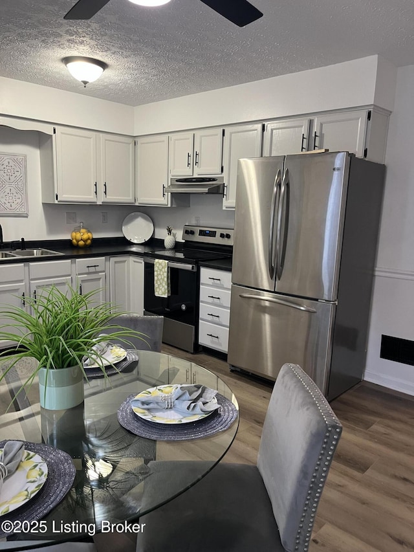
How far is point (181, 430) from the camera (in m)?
1.385
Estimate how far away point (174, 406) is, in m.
1.417
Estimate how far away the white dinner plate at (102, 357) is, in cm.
192.9
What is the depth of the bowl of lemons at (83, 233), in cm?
464.1
